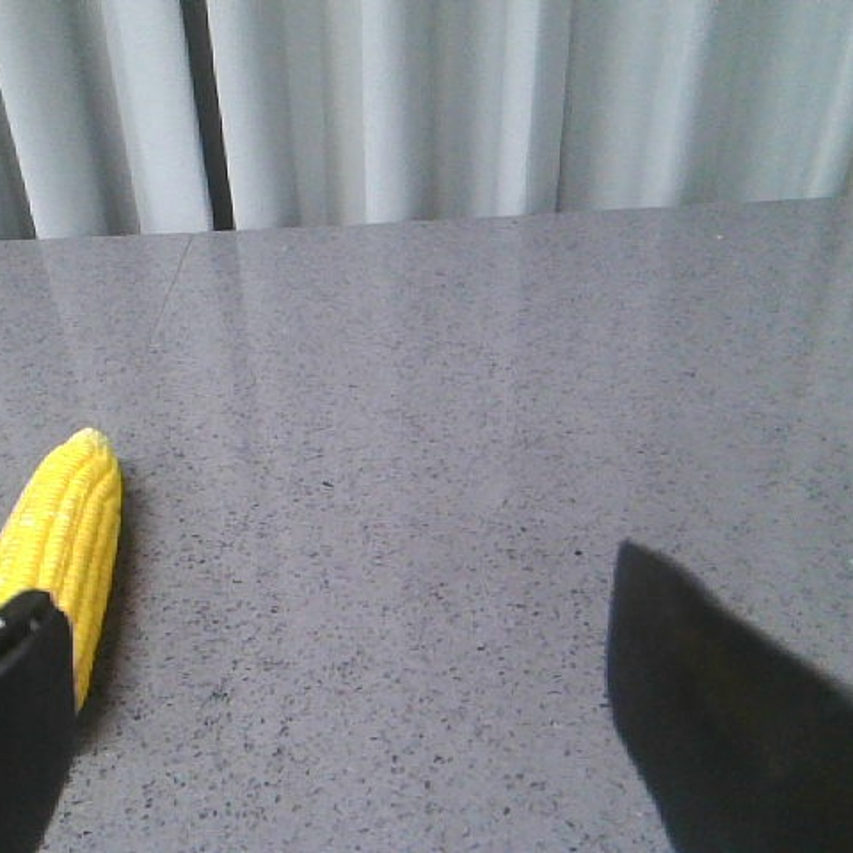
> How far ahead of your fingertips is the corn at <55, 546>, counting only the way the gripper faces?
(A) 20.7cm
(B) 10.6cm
(A) 20.7cm
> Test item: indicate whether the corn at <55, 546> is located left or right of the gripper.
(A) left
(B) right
(A) left
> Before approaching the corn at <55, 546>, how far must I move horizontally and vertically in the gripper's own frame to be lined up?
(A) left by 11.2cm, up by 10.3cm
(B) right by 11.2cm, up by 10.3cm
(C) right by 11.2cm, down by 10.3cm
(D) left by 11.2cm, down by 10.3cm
(D) left by 11.2cm, down by 10.3cm
